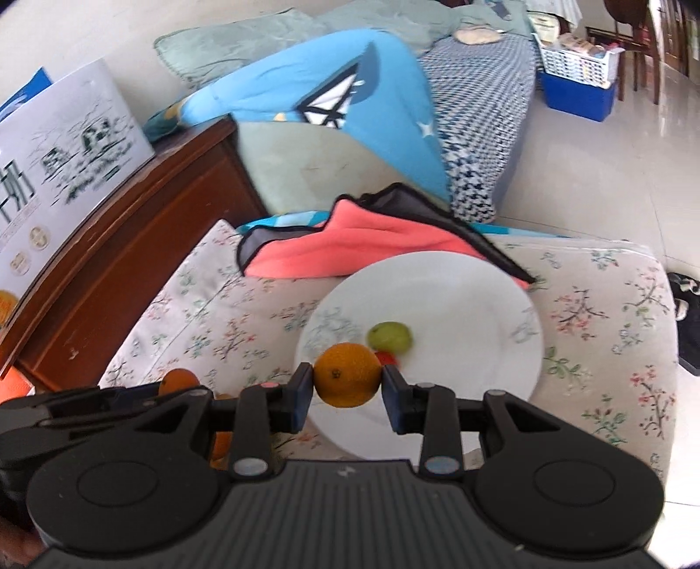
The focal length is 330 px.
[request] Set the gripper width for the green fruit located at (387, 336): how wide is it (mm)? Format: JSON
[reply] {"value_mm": 24}
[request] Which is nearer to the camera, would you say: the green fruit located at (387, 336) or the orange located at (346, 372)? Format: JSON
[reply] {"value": "orange"}
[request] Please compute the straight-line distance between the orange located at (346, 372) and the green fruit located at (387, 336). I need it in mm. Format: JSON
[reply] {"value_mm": 122}
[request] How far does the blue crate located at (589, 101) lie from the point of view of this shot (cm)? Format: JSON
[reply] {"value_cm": 99.5}
